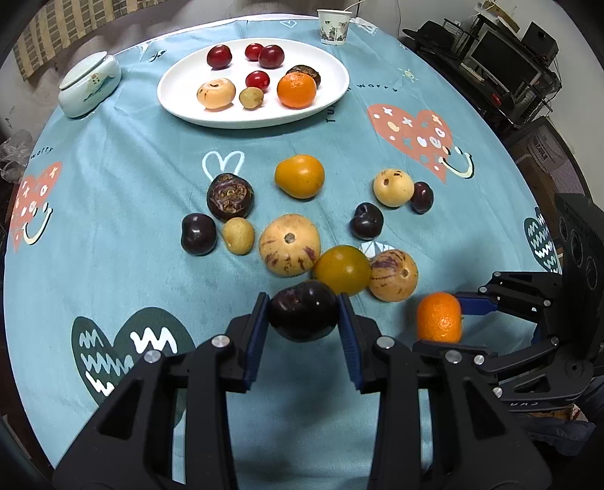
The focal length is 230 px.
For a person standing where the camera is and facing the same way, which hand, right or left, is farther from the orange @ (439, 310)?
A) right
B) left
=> B) left
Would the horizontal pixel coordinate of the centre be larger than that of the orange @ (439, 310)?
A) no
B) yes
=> A) no
